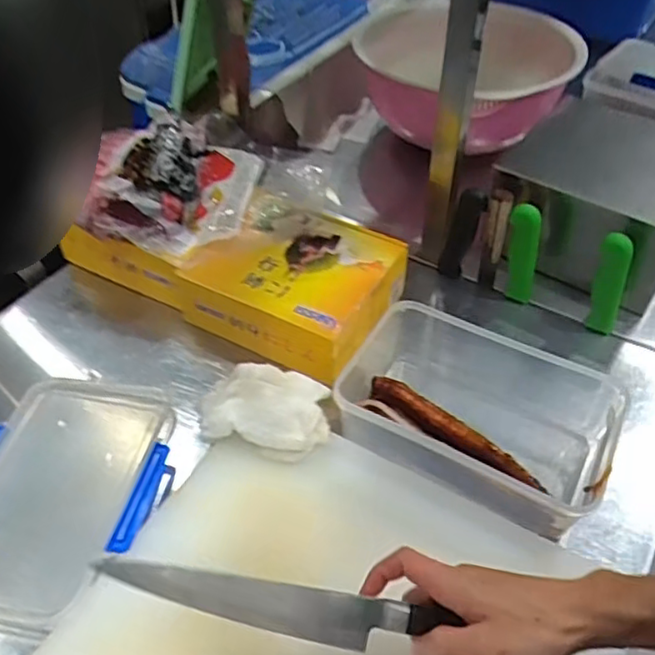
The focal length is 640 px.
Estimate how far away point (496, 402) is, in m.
0.591
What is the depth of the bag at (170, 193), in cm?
76.3
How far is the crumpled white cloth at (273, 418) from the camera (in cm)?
62.2
